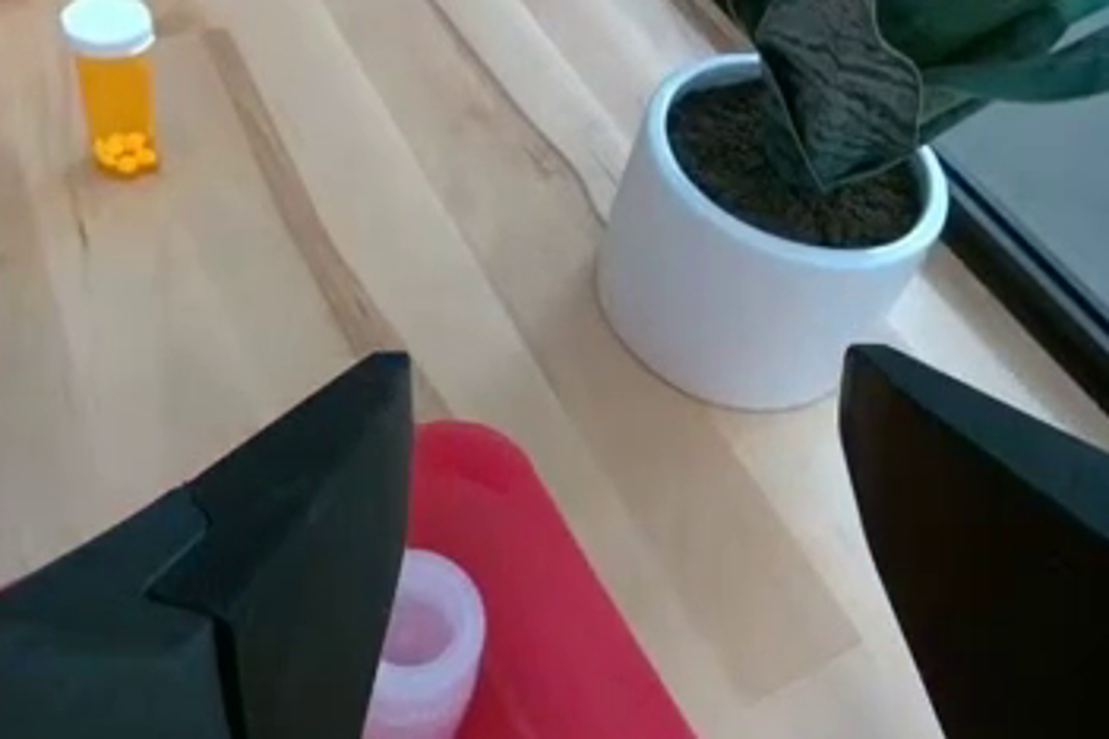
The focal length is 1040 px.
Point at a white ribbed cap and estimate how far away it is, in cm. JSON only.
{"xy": [105, 17], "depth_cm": 32.0}
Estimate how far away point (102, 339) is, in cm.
30.8
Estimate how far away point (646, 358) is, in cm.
33.7
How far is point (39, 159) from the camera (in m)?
0.353
